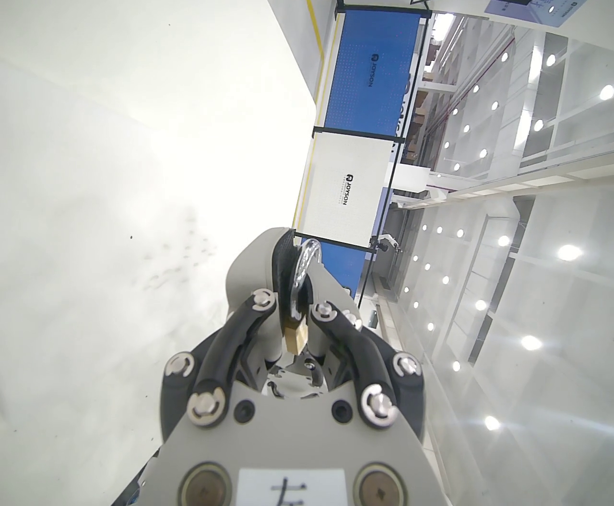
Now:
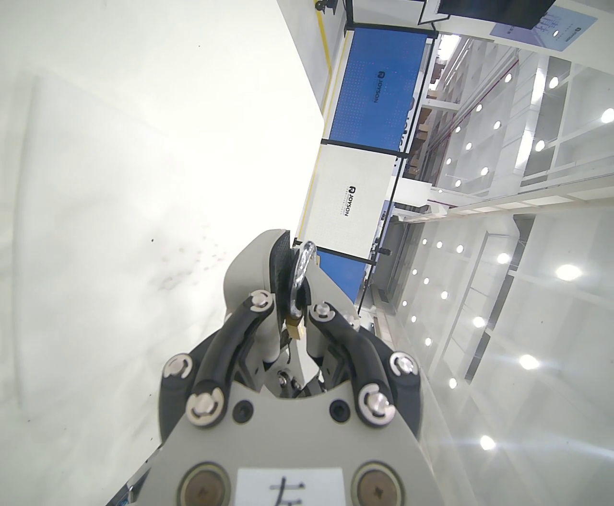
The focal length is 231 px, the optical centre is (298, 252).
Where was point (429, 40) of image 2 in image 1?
[422, 20]
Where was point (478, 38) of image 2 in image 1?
[473, 16]
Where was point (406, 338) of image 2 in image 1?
[408, 324]
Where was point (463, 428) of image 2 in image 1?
[467, 409]
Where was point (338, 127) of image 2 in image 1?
[333, 114]
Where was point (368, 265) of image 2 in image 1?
[369, 254]
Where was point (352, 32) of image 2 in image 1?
[343, 15]
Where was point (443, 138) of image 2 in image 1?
[441, 121]
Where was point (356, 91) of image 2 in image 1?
[349, 76]
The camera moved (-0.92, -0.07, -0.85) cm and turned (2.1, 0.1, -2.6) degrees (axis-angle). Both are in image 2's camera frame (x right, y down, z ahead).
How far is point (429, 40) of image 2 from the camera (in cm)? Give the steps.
Match in image 1: (422, 20)
Lens distortion: too large to triangulate
Depth: about 230.8 cm
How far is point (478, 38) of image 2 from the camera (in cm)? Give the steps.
Match in image 1: (473, 16)
Lens distortion: too large to triangulate
Depth: about 216.5 cm
